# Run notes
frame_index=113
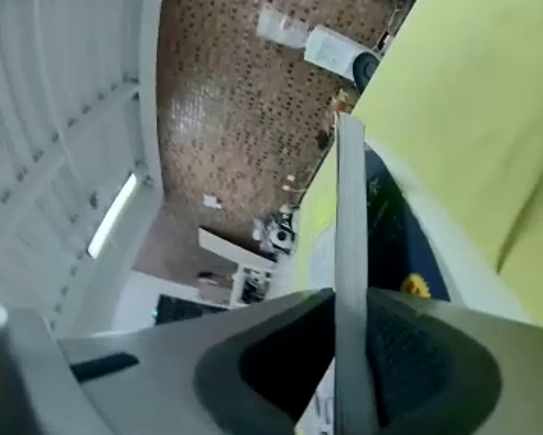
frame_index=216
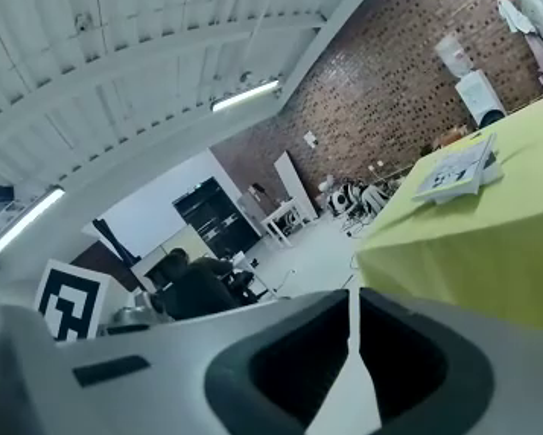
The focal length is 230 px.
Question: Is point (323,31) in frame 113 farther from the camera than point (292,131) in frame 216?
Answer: No.

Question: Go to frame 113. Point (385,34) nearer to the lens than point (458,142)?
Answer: No.

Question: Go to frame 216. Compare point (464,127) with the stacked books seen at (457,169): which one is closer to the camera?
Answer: The stacked books seen at (457,169).

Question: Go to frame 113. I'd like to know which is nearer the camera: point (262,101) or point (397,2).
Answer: Point (397,2).

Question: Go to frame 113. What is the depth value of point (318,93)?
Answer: ~2.33 metres.

